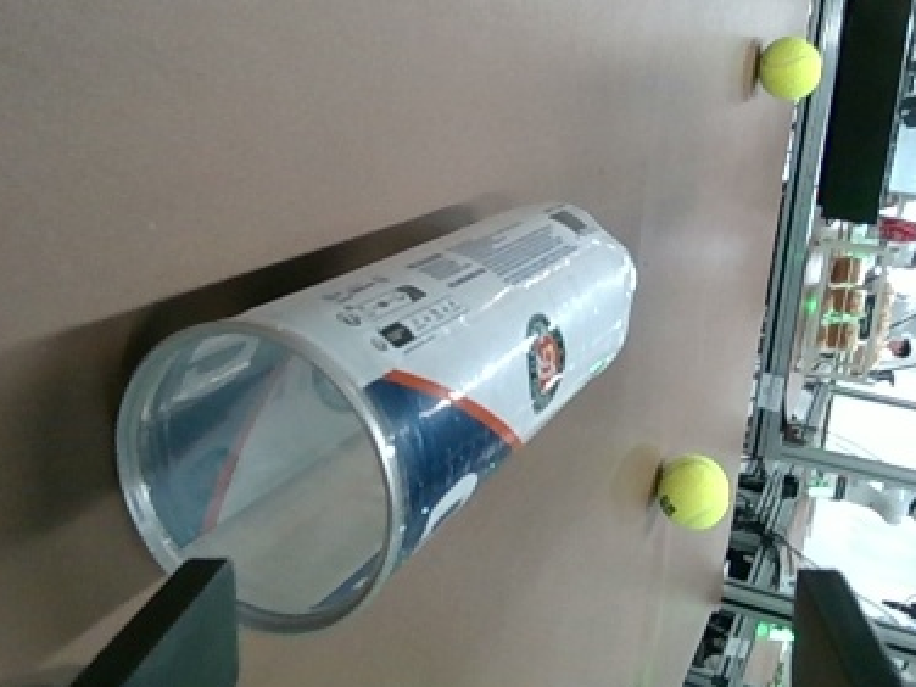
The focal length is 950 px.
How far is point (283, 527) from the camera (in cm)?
26.3
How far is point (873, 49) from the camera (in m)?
1.884
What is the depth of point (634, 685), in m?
0.940
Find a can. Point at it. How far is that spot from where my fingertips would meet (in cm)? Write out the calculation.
Where the fingertips would meet: at (516, 620), depth ≈ 16.4 cm
Can: at (398, 398), depth ≈ 21.8 cm
Ahead = object depth − fingertip depth = 21.8 − 16.4 = 5.4 cm
Right of the fingertips ≈ -3.1 cm
Down from the fingertips ≈ -3.1 cm
Straight-line distance = √(ahead² + right² + down²) = √(5.4² + (-3.1)² + (-3.1)²) = 7.0 cm
